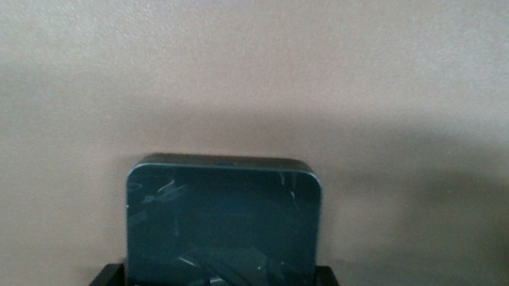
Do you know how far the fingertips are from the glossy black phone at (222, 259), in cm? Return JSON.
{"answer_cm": 3.3}
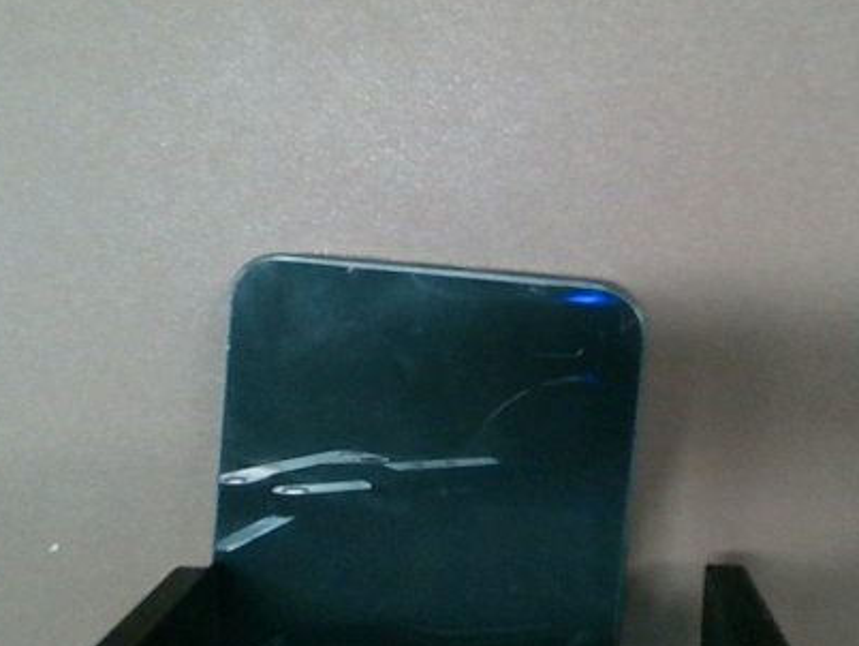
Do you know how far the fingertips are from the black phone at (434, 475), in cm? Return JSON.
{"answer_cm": 3.3}
